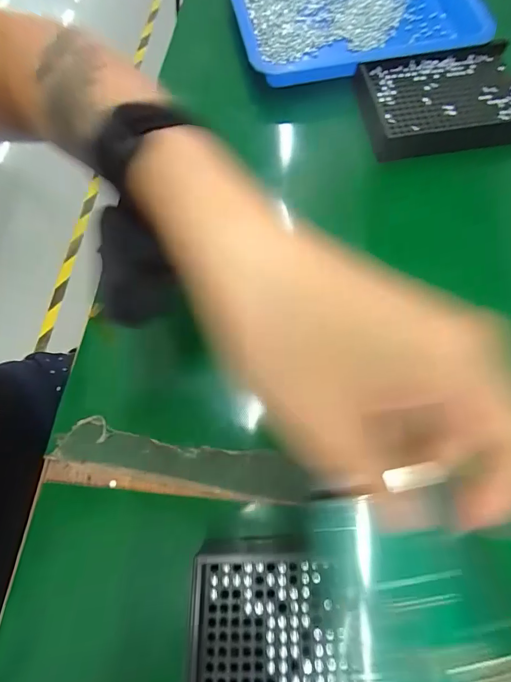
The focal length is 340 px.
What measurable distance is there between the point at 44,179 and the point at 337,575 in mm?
1655

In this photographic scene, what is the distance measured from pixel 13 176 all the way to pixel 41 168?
0.114 meters

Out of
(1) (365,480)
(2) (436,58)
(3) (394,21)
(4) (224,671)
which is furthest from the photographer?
(3) (394,21)

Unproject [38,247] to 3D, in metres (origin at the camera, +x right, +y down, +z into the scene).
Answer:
(-0.885, -0.391, 1.456)

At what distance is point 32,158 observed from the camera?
4.363ft

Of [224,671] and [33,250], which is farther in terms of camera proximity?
[33,250]

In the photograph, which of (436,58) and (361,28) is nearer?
(436,58)

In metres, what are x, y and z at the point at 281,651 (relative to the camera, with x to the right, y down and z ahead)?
(0.014, 0.154, 0.182)

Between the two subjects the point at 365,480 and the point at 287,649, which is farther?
the point at 287,649

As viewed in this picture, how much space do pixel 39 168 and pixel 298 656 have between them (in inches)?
66.06

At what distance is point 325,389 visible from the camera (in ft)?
0.331

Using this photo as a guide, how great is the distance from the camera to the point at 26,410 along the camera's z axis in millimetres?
341

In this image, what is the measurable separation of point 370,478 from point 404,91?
1.055 feet

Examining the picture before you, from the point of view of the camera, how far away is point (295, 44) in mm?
306

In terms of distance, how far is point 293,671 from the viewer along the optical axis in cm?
17.9

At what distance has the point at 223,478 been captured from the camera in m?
0.217

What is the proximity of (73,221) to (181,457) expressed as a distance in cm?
151.2

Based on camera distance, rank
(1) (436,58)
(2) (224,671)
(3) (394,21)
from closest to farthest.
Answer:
(2) (224,671), (1) (436,58), (3) (394,21)

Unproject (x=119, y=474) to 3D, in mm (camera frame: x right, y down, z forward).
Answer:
(-82, 81, 223)

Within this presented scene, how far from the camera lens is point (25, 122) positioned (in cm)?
20.0

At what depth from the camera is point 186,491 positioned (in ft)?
0.715

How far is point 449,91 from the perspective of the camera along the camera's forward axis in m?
0.275

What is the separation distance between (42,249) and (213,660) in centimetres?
162.9
